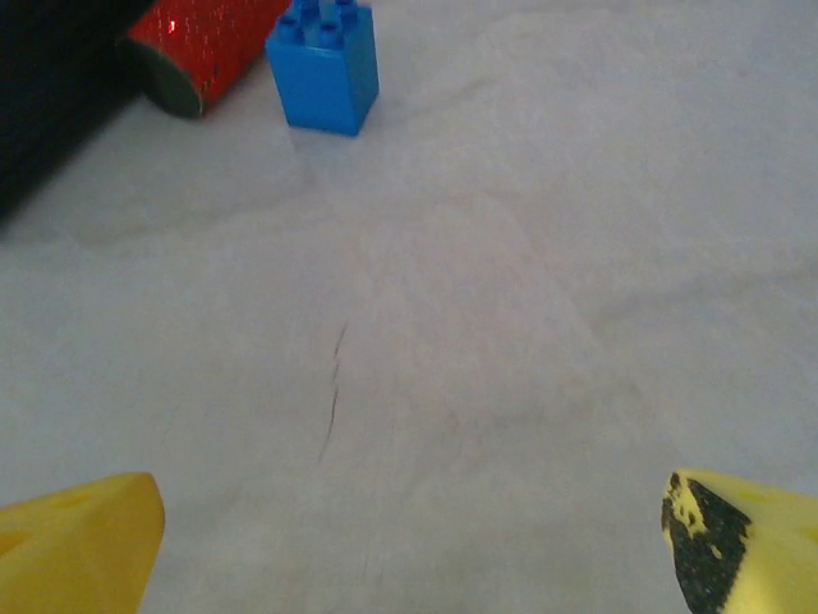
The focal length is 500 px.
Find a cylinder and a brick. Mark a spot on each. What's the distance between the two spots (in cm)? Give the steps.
Cylinder: pixel (211, 45), depth ≈ 20.1 cm
Brick: pixel (326, 64), depth ≈ 18.3 cm
Offset in the image plane ≈ 5.2 cm
Depth offset = 20.1 - 18.3 = 1.8 cm
Total distance = √(offset in the image plane² + depth offset²) = √(5.2² + 1.8²) = 5.5 cm
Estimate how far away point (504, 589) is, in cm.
12.8
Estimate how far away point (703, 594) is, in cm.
8.2
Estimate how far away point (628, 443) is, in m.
0.14
